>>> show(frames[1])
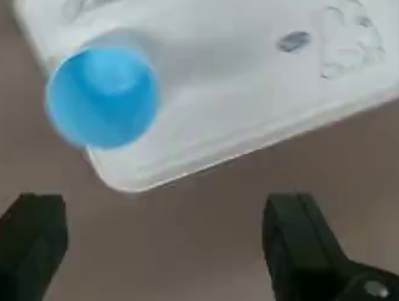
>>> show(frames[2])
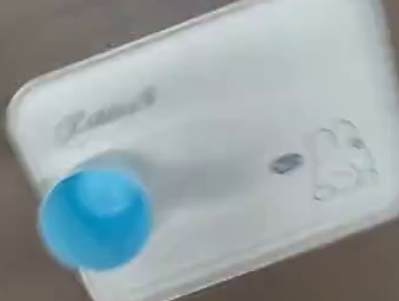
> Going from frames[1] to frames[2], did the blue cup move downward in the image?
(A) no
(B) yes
(B)
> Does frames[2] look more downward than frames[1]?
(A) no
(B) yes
(A)
